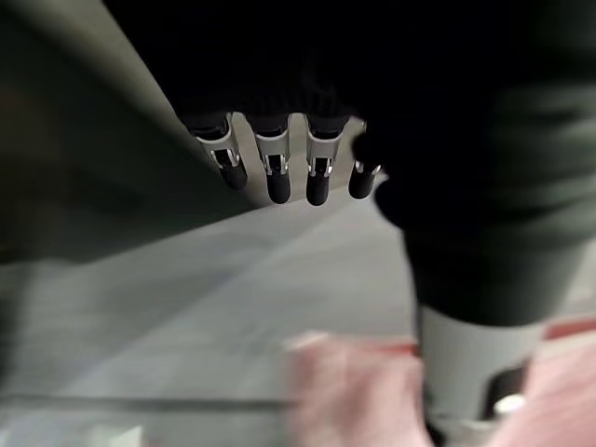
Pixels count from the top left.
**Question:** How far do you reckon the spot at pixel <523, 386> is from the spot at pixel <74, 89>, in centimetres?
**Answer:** 23.2 cm

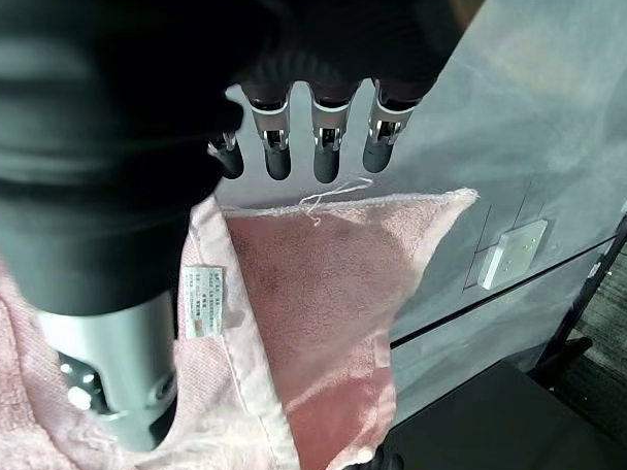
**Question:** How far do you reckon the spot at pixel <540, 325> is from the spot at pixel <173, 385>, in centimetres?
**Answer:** 89.1 cm

